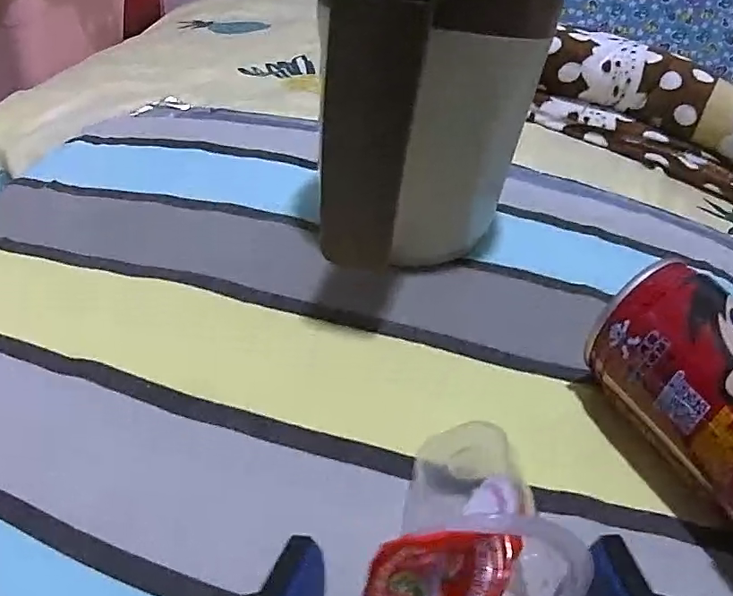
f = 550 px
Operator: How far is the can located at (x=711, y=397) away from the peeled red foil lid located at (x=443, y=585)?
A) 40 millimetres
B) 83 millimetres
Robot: B) 83 millimetres
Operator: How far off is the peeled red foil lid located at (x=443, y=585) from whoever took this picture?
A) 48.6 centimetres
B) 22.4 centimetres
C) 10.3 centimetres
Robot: C) 10.3 centimetres
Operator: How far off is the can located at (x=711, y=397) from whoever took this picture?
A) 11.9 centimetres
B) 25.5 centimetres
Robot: A) 11.9 centimetres
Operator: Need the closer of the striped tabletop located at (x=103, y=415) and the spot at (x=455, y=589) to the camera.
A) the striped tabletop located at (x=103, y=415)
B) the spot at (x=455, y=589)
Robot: B) the spot at (x=455, y=589)
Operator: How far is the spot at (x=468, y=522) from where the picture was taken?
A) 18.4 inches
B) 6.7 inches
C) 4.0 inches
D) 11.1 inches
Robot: C) 4.0 inches
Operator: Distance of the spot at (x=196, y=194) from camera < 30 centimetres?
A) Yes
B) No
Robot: A) Yes
